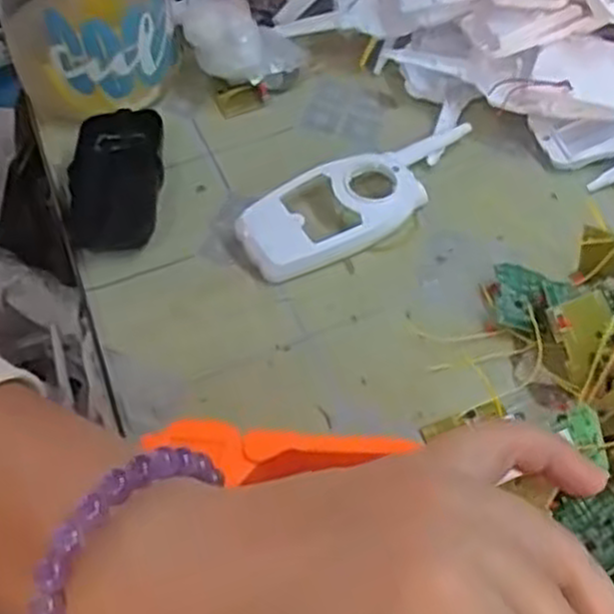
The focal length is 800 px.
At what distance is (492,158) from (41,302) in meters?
0.442

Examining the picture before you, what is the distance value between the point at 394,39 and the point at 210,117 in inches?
5.58

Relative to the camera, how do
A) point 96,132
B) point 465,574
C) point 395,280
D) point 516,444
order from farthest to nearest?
point 96,132
point 395,280
point 516,444
point 465,574

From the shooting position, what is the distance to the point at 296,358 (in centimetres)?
42.3

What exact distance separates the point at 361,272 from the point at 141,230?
13.2 centimetres

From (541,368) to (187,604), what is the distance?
253 mm

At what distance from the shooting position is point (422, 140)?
1.625 feet

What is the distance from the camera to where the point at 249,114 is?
1.805 feet

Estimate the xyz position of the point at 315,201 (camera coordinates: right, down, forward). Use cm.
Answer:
(0.6, -6.7, 49.8)

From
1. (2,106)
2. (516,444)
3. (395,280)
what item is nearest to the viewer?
(516,444)

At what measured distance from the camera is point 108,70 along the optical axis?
0.510m

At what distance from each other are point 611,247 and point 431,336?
0.354ft

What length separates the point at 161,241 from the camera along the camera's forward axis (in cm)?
47.7

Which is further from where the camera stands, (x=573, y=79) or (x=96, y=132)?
(x=96, y=132)

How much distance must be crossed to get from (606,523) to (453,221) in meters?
0.206

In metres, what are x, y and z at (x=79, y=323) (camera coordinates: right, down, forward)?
(-0.201, 0.012, 0.731)

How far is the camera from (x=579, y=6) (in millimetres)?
470

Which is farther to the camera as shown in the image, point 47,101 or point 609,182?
point 47,101

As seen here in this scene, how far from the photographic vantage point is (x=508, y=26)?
1.561 feet

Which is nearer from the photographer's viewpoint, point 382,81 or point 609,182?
point 609,182

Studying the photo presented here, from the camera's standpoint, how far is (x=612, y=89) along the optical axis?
468 millimetres

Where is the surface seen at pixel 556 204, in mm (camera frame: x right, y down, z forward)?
(150, -62, 468)

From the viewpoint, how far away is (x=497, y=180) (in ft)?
1.602
